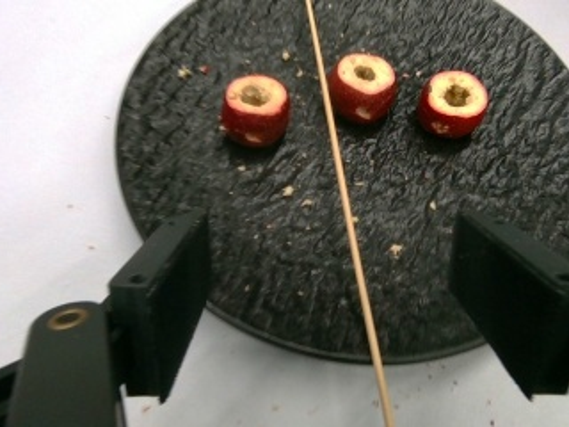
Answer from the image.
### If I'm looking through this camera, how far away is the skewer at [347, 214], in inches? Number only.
6.2

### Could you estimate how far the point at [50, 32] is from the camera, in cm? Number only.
21.8

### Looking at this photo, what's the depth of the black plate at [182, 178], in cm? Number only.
16.0

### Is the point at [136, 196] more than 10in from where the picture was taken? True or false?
False.

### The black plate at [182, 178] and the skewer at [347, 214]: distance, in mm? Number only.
70

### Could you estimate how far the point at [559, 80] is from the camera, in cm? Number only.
17.7

